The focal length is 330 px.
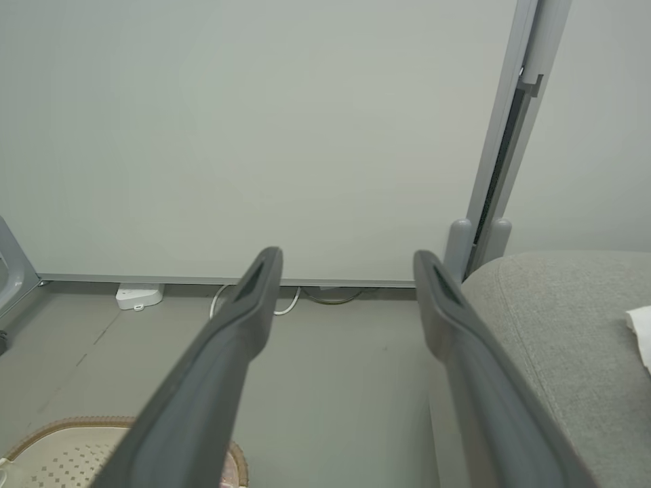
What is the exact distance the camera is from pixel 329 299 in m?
0.798

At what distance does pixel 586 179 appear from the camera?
1.839ft

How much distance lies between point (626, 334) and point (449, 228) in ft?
1.348

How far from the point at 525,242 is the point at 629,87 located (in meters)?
0.316

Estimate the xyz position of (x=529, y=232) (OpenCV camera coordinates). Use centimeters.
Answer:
(41.3, -2.3, 63.9)

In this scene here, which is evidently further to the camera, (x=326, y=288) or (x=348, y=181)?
(x=326, y=288)

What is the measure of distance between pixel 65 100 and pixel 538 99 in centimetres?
76.6

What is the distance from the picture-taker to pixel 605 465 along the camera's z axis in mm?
184

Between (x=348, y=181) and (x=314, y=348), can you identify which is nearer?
(x=348, y=181)

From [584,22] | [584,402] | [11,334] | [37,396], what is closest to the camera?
[584,402]

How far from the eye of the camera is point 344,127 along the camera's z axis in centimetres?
54.5

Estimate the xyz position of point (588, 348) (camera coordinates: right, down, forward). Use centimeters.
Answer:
(21.1, 8.4, 24.7)

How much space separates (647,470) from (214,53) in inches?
25.10

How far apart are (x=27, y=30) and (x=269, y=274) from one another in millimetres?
672

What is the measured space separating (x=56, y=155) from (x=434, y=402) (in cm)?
74.6

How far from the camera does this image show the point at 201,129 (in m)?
0.563

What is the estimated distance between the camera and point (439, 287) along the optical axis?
85 millimetres

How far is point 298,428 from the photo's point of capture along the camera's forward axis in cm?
55.3

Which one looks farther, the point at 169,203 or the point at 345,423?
the point at 169,203

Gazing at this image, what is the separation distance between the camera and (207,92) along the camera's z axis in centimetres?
52.9

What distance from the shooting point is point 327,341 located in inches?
27.67

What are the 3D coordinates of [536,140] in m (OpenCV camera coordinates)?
(0.358, -0.177, 0.532)

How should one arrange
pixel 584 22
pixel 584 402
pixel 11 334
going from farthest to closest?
pixel 11 334 > pixel 584 22 > pixel 584 402
